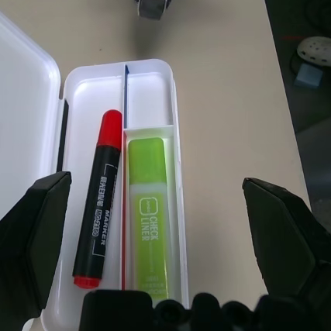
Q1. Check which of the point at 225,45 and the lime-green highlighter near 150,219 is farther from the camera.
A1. The point at 225,45

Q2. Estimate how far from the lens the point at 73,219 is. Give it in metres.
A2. About 0.203 m

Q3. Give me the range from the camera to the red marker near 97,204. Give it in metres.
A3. About 0.196 m

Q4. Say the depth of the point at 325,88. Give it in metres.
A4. About 1.197 m

